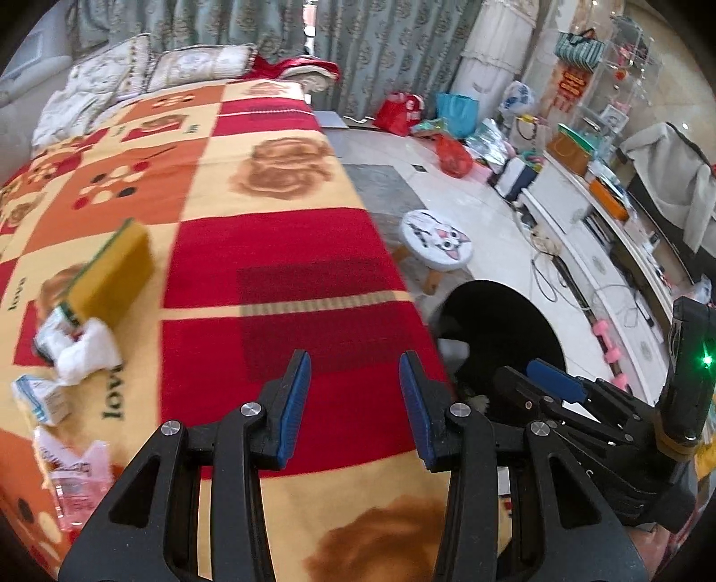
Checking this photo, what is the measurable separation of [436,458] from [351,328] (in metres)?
0.173

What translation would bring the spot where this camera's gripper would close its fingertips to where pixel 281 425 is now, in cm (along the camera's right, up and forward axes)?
(-2.2, -0.6, -5.5)

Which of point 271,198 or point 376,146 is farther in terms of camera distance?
point 376,146

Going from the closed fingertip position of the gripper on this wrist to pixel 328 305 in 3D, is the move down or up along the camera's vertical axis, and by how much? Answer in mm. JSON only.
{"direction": "up", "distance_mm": 23}

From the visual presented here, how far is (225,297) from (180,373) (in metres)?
0.079

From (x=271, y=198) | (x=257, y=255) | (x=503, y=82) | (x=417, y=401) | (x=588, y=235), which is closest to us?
(x=417, y=401)

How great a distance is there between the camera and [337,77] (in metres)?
1.007

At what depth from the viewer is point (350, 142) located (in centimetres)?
159.2

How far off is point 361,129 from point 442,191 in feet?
2.805

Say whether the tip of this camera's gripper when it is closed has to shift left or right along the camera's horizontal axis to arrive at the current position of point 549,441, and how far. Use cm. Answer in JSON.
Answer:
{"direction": "right", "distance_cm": 5.9}

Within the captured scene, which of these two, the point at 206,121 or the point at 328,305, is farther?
the point at 206,121

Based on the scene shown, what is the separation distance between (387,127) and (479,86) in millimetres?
851

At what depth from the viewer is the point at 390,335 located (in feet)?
0.784

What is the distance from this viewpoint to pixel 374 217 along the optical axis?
44.43 inches

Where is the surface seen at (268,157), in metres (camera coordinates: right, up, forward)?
(-0.134, 0.211, 0.379)

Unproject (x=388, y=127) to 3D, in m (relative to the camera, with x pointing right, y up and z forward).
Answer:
(0.260, 1.260, 1.833)

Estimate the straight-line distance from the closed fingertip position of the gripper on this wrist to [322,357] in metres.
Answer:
0.089

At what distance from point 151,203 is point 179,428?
1.134 feet

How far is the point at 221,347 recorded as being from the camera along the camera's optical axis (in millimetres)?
199

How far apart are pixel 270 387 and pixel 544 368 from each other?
202 mm

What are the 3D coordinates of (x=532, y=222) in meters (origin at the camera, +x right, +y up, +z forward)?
(1.104, 0.436, 1.415)

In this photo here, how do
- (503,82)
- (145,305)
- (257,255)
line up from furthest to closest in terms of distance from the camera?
1. (503,82)
2. (257,255)
3. (145,305)

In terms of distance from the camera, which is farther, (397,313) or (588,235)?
(588,235)

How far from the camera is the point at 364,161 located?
1452 millimetres

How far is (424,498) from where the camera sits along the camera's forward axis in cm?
15.8

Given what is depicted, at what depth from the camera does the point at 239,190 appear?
0.319 m

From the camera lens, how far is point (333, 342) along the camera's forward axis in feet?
0.734
